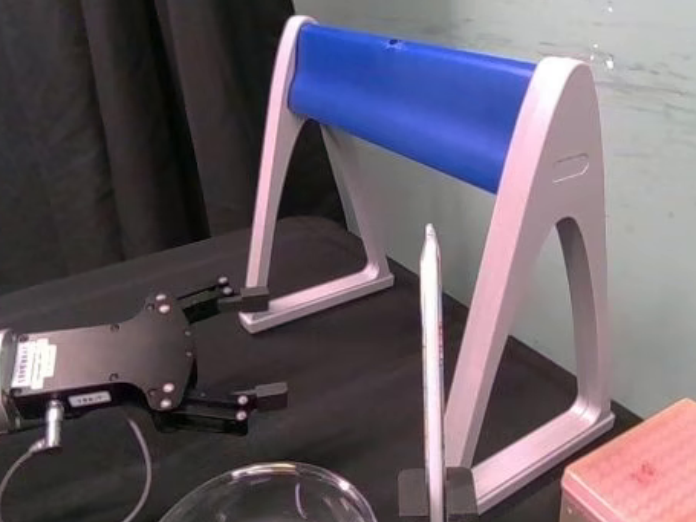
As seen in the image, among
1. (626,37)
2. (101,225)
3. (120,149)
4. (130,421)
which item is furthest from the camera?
(101,225)

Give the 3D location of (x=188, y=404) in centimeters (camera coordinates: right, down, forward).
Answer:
(-9.0, 8.2, 35.0)

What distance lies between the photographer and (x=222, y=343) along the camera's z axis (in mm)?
577

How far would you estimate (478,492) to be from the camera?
1.243 feet

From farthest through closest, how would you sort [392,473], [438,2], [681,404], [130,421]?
[438,2] → [130,421] → [392,473] → [681,404]

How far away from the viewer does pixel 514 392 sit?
0.484 metres

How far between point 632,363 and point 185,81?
722 mm

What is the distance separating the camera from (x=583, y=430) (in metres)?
0.417

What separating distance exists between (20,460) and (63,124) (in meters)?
0.763

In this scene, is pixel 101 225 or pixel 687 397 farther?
pixel 101 225

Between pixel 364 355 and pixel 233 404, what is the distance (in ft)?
0.680

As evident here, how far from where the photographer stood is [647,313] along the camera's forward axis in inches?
28.51

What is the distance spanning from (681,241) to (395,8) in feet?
1.994

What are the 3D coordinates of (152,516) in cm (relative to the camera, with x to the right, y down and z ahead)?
(-12.8, 16.9, 40.4)

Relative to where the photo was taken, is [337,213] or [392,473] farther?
[337,213]

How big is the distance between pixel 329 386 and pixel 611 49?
0.493m

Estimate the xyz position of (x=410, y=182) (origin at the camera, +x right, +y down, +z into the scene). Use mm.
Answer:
(118, -146, 1124)

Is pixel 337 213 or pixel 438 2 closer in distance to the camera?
pixel 438 2

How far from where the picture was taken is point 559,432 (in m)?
0.417

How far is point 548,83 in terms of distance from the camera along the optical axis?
281 millimetres

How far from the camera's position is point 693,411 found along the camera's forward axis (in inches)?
14.58

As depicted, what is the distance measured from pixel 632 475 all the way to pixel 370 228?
0.366 metres

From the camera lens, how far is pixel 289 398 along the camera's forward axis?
0.498 meters
